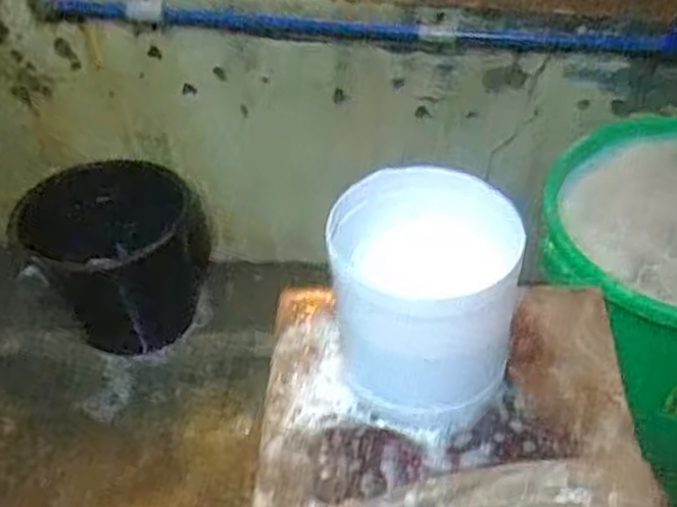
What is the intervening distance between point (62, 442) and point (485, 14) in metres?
1.054

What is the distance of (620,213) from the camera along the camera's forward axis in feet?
3.553

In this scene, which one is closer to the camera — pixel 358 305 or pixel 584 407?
pixel 358 305

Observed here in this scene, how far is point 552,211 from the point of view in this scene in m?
1.058

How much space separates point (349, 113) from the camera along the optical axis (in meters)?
1.497

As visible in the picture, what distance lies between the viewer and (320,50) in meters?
1.405

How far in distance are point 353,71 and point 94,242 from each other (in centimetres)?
64.3

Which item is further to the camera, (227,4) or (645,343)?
(227,4)

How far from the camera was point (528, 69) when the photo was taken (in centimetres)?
134.1

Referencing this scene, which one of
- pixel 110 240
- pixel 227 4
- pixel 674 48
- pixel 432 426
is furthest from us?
pixel 110 240

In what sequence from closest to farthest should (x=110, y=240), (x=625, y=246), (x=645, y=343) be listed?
(x=645, y=343) < (x=625, y=246) < (x=110, y=240)

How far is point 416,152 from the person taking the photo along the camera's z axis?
1.548 m

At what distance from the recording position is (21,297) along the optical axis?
5.643 feet

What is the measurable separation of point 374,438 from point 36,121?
119.1cm

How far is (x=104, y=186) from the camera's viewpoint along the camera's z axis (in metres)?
1.617

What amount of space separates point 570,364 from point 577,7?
0.796m

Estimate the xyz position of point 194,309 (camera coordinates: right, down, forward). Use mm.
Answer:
(-280, 117, 1647)

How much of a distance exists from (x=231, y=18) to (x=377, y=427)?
92.5 centimetres

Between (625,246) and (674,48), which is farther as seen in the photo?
(674,48)

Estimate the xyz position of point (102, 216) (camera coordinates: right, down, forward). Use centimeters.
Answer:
(-45.2, -6.7, 165.6)

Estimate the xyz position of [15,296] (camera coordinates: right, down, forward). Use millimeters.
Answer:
(-643, 94, 1728)

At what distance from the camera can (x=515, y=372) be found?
708 mm

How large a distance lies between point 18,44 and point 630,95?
1.078m
